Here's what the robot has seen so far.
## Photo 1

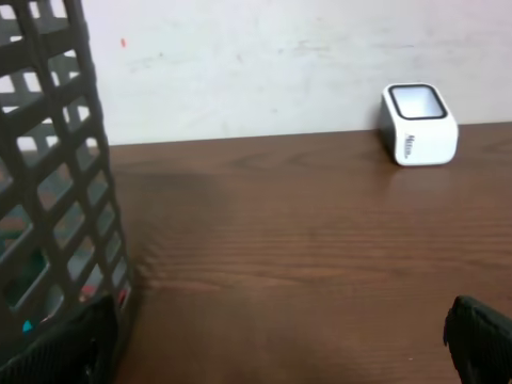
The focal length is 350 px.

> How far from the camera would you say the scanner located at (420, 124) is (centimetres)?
Estimated at 47.1 centimetres.
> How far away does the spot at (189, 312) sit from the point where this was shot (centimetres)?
Its depth is about 30.7 centimetres.
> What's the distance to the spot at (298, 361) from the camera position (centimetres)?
25.9 centimetres or so.
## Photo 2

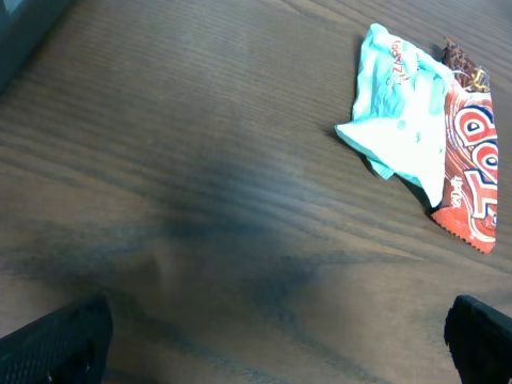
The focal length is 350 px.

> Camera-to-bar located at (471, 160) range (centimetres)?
The camera is 23.2 centimetres from the bar located at (471, 160).
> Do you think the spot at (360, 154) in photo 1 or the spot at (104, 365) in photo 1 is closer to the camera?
Looks like the spot at (104, 365) in photo 1.
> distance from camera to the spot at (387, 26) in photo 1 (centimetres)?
53.5 centimetres or so.
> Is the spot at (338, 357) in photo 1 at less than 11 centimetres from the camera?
No.
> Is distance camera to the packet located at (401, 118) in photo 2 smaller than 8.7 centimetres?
No.
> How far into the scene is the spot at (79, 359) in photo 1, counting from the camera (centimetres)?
I'd estimate 8.4 centimetres.
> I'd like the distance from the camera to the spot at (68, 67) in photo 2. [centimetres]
Approximately 20.0 centimetres.
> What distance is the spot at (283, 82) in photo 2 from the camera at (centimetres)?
Maybe 23.7 centimetres.
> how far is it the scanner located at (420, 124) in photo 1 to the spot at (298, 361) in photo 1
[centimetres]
The distance is about 36.6 centimetres.
